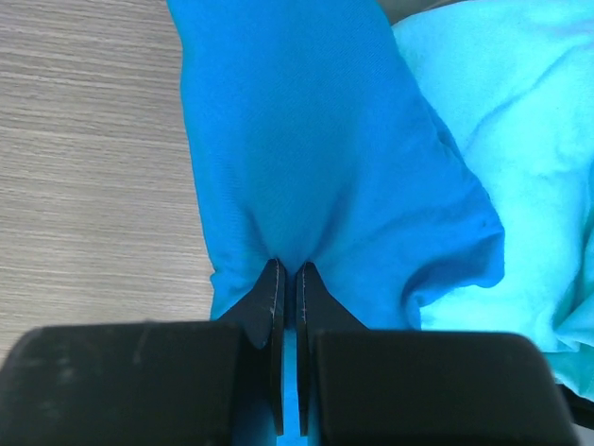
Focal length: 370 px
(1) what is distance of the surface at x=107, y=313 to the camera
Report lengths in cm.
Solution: 26.9 centimetres
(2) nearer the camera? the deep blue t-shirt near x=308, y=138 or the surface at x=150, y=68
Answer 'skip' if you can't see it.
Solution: the deep blue t-shirt near x=308, y=138
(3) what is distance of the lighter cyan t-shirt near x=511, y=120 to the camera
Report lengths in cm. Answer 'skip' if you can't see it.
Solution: 18.6 centimetres
